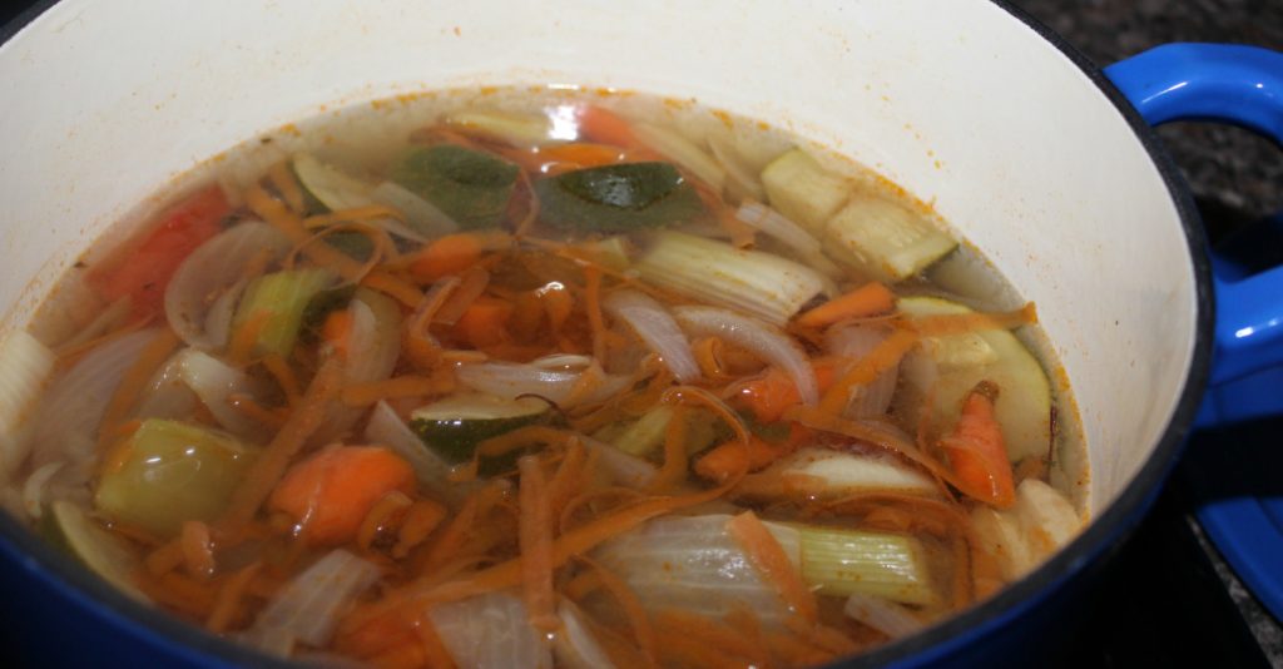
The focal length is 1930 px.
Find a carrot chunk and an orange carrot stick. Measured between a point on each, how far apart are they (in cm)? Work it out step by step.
Carrot chunk: pixel (340, 490), depth: about 41.3 cm
Orange carrot stick: pixel (536, 546), depth: about 40.0 cm
Offset in the image plane: about 4.4 cm
Depth offset = 41.3 - 40.0 = 1.3 cm
Distance = sqrt(offset in the image plane^2 + depth offset^2) = sqrt(4.4^2 + 1.3^2) = 4.6 cm
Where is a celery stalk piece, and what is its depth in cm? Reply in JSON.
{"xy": [696, 568], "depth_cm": 40.1}
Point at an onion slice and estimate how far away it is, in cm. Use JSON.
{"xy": [540, 381], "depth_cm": 44.4}
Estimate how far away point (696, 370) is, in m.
0.451
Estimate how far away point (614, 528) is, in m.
0.408
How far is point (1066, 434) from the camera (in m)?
0.452
